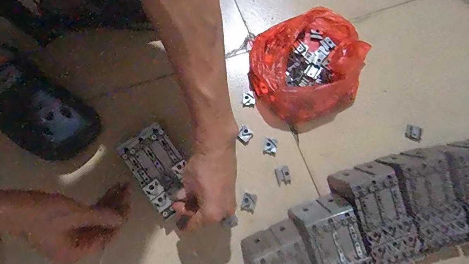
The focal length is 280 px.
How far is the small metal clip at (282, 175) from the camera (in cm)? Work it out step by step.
Edges: (282, 165), (286, 185)
True size ≈ 3.3 cm
Apparent size = √((286 - 282)² + (185 - 165)²) = 20 px
Distance from the camera = focal length × true size / apparent size = 280 × 3.3 / 20 = 46.2 cm
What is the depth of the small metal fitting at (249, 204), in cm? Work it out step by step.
Edges: (251, 193), (246, 211)
True size ≈ 3.1 cm
Apparent size = √((251 - 246)² + (211 - 193)²) = 19 px
Distance from the camera = focal length × true size / apparent size = 280 × 3.1 / 19 = 45.7 cm
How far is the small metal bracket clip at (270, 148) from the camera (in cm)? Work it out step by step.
Edges: (272, 139), (268, 155)
True size ≈ 2.8 cm
Apparent size = √((272 - 268)² + (155 - 139)²) = 16 px
Distance from the camera = focal length × true size / apparent size = 280 × 2.8 / 16 = 49.0 cm
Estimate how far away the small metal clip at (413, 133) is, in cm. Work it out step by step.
Edges: (404, 131), (422, 135)
True size ≈ 3.2 cm
Apparent size = √((422 - 404)² + (135 - 131)²) = 18 px
Distance from the camera = focal length × true size / apparent size = 280 × 3.2 / 18 = 49.8 cm
